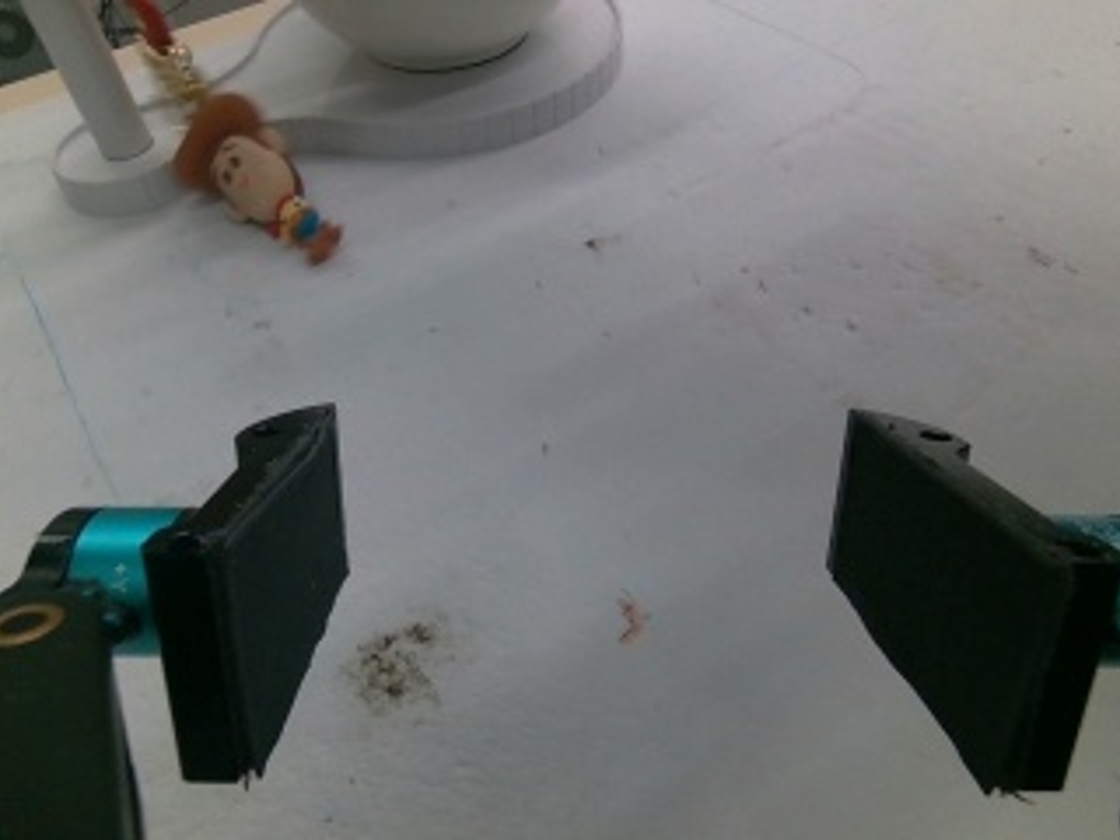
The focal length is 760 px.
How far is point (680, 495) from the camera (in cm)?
20.0
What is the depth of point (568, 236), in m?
0.273
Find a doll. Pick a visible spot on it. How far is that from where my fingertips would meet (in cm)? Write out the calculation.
Where the fingertips would meet: pixel (579, 470), depth: about 11.4 cm
Doll: pixel (232, 166), depth: about 27.0 cm
Forward = object depth - fingertip depth = 27.0 - 11.4 = 15.6 cm
Right of the fingertips: about -11.0 cm
Down from the fingertips: about -9.8 cm
Distance = sqrt(forward^2 + right^2 + down^2) = sqrt(15.6^2 + (-11.0)^2 + (-9.8)^2) = 21.5 cm
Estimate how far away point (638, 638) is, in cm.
17.5
